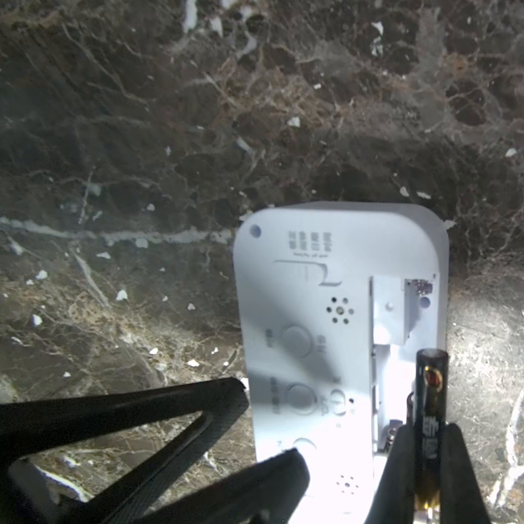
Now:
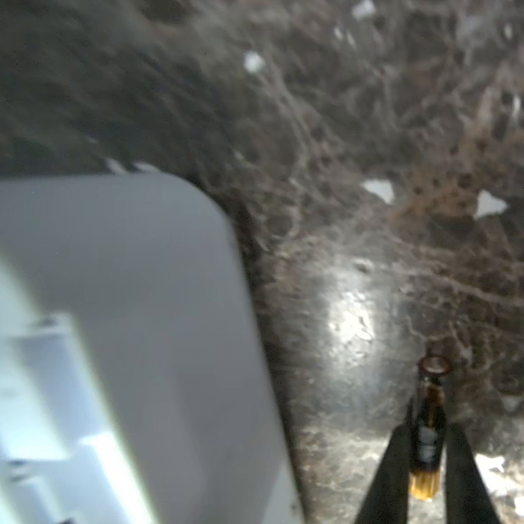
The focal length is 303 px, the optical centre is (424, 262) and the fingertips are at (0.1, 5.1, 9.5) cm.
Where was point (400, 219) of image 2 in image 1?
out of view
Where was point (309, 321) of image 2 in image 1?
[495, 303]
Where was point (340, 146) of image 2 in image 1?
out of view
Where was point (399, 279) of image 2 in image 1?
out of view
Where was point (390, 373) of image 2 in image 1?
out of view
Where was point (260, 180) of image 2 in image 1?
[492, 215]
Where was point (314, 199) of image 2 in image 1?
[522, 230]
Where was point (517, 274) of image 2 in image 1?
out of view
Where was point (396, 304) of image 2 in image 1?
out of view
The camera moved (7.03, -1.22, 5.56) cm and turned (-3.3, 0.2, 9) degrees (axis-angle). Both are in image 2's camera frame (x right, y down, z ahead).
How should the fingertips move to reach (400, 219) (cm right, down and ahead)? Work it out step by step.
Match in image 1: out of view, so can't triangulate
Depth by eye ≈ 8.0 cm
Right of the camera = (x - centre x) × depth / focal length = (400 - 424) × 8.0 / 303 = -0.6 cm
Down from the camera = (y - centre y) × depth / focal length = (219 - 262) × 8.0 / 303 = -1.1 cm
Offset = (right, down, depth) - fingertips = (-0.6, -1.1, 8.0) - (0.1, 5.1, 9.5) = (-0.7, -6.2, -1.5) cm
Would closing now pinch that exact spot? no
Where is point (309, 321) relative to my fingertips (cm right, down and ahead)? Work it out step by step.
Match in image 1: (495, 303)
Lens distortion: small
With the camera's turn undone = (495, 303) rotated by (3.3, -0.2, -9) degrees = (498, 274)
Parallax in x = 498 - 309 = 189 px
Pixels from centre = 498 - 424 = 74 px
Depth = (focal length × move right - pixels from centre × move ahead) / parallax = (303 × 7.03 - 74 × 5.56) / 189 = (2130.09 - 411.44) / 189 = 1718.65 / 189 = 9.1 cm
Right of the camera ≈ -3.5 cm
Down from the camera ≈ 1.6 cm
Offset = (right, down, depth) - fingertips = (-3.5, 1.6, 9.1) - (0.1, 5.1, 9.5) = (-3.6, -3.5, -0.4) cm
Would closing now pinch that exact spot? no
